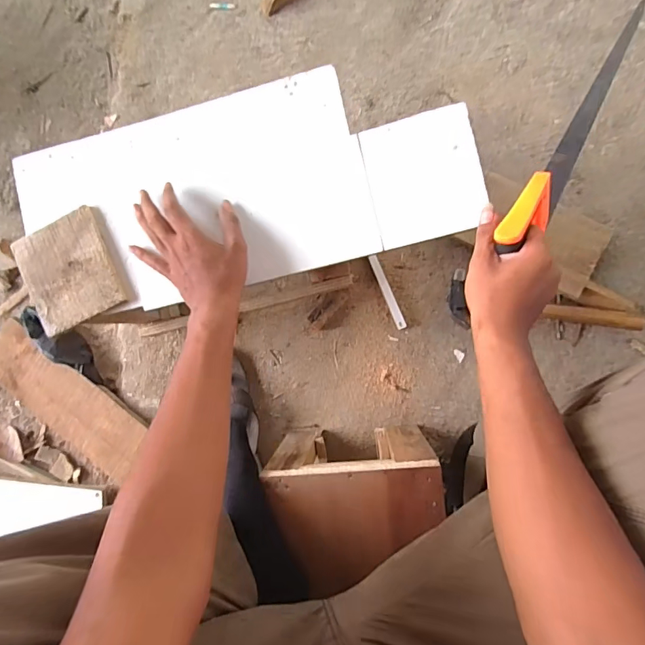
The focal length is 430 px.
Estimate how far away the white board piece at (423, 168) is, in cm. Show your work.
Endpoints: (409, 117), (440, 238)
Physical span ~ 13.4 cm
Span in the image = sqrt((440 - 409)**2 + (238 - 117)**2) = 125 px
Distance = focal length * physical span / span in the image = 430 * 13.4 / 125 = 46.1 cm
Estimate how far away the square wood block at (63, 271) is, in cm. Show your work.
Endpoints: (46, 225), (91, 318)
Physical span ~ 12.8 cm
Span in the image = sqrt((91 - 46)**2 + (318 - 225)**2) = 103 px
Distance = focal length * physical span / span in the image = 430 * 12.8 / 103 = 53.4 cm
